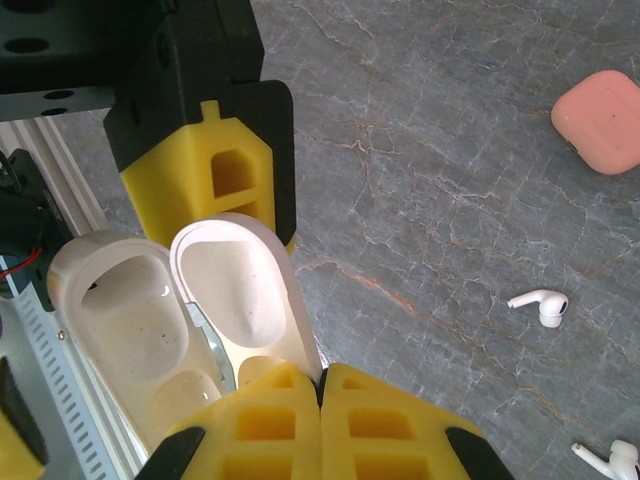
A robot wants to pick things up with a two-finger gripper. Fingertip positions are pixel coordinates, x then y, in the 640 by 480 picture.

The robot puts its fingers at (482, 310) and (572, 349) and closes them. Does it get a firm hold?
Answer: No

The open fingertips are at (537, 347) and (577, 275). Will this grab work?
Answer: Yes

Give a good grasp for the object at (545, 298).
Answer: [[523, 344], [570, 267]]

